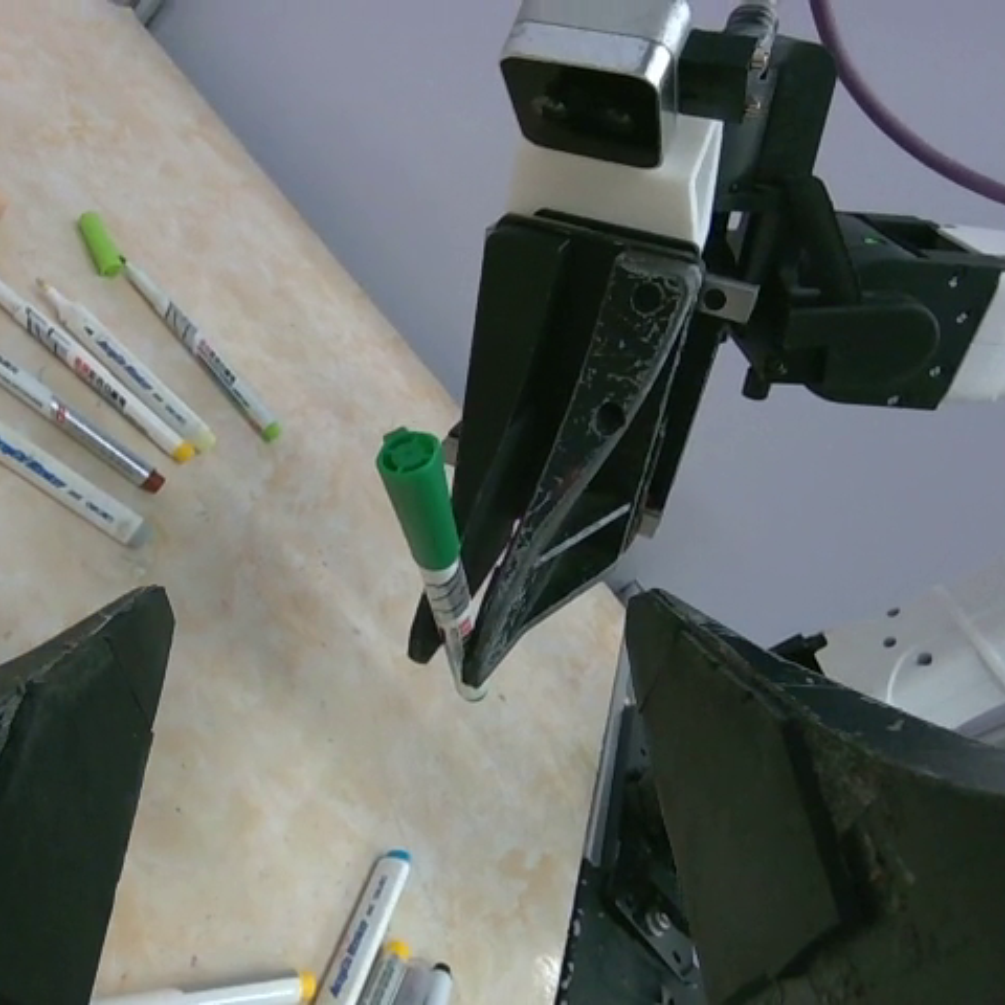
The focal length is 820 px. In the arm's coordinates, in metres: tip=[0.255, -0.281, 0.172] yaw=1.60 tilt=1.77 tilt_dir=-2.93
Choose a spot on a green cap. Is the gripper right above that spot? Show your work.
Green cap: at (409, 461)
Where the gripper would land: (3, 938)
Gap right in the picture ≈ -0.012 m, ignoring height (the point only appears right of the landing spot because of the viewpoint)
Gap up in the picture ≈ 0.017 m
Picture right, in the arm's axes = (cos(yaw), sin(yaw)) = (cos(1.60), sin(1.60)) = (-0.029, 1.000)
Picture up, in the arm's axes = (-sin(yaw), cos(yaw)) = (-1.000, -0.029)
Move = gap right × picture right + gap up × picture up = -0.012 × (-0.029, 1.000) + 0.017 × (-1.000, -0.029) = (-0.017, -0.012) m
Target = tip + move = (0.255, -0.281) + (-0.017, -0.012) = (0.238, -0.293) m
Length of the move = √((-0.017)² + (-0.012)²) = 0.021 m
Lined up (within 0.02 m)? 0.021 ≥ 0.02, so no
